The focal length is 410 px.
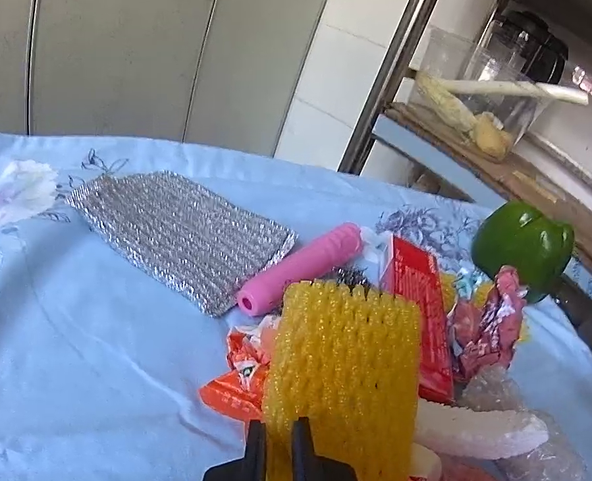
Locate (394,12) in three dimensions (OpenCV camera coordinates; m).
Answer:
(0.255, -0.612, 0.928)

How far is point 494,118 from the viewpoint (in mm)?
634

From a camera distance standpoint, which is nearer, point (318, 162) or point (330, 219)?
point (330, 219)

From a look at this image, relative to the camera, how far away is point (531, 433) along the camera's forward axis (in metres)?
0.137

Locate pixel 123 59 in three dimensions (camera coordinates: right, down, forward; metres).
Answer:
(-0.336, -0.386, 0.717)

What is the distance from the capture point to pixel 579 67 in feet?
2.217

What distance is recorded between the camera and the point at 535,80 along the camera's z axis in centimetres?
62.1

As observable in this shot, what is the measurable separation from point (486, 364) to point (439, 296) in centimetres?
6.2

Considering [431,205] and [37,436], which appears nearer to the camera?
[37,436]

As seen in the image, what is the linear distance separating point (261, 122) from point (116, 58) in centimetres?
53.0

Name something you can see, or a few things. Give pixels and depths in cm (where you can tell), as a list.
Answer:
- silver scouring cloth [178, 239]: 24.0 cm
- red box [428, 309]
- yellow foam net sleeve [343, 384]
- pink roller [303, 275]

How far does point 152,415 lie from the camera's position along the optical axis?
15.4cm

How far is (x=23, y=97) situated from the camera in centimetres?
59.0

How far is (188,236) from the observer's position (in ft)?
0.802

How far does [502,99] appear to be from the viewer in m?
0.600

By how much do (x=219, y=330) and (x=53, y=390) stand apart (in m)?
0.091

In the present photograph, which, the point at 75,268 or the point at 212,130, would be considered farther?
the point at 212,130

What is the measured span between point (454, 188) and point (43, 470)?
58.8cm
